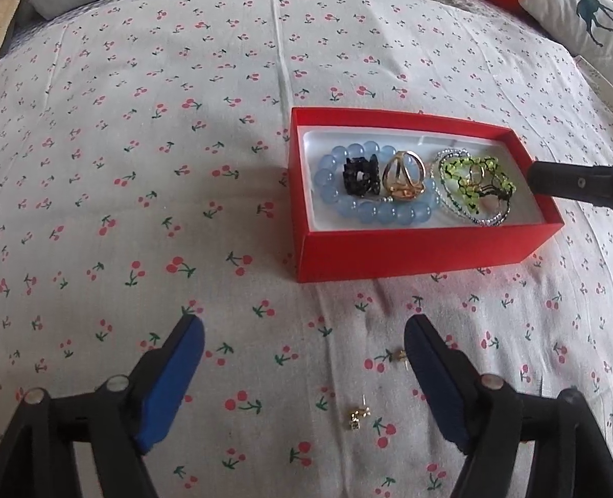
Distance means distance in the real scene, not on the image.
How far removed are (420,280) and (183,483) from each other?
0.186m

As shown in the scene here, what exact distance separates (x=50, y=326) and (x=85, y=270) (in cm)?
4.6

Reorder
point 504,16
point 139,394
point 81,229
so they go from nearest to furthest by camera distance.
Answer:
1. point 139,394
2. point 81,229
3. point 504,16

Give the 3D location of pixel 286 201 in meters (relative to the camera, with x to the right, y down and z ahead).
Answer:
(-0.013, -0.032, 0.209)

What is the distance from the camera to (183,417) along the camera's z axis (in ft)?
0.456

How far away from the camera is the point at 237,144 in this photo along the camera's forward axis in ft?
0.740

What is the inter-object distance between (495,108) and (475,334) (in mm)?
280

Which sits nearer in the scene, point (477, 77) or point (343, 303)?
point (343, 303)

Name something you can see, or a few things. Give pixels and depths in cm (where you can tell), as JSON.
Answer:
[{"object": "green bead bracelet", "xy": [461, 189]}, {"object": "blue bead bracelet", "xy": [369, 213]}, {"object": "red jewelry box", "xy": [397, 252], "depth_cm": 16.2}, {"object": "gold ring", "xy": [405, 174]}, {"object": "black ring", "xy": [359, 174]}, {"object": "deer-print pillow", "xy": [592, 14]}]

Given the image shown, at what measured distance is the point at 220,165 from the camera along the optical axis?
21.4 centimetres

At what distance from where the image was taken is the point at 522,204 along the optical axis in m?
0.185

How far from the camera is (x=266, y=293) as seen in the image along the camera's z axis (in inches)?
7.01

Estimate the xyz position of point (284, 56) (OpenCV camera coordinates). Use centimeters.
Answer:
(-2.3, -20.5, 29.0)

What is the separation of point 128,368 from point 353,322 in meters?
0.131

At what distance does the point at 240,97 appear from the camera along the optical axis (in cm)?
24.8

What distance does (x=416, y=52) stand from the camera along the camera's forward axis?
316mm

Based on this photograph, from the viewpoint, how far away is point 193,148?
0.221 metres

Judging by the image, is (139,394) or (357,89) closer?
(139,394)
